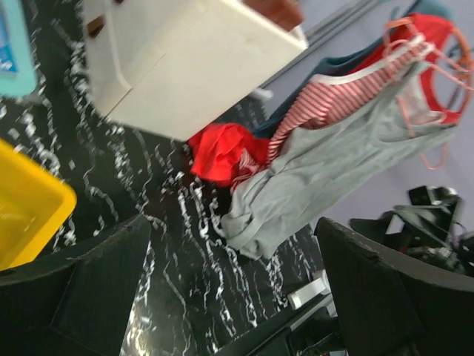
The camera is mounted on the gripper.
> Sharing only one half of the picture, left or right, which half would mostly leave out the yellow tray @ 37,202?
Right.
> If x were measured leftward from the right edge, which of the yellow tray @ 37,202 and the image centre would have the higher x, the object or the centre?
The object.
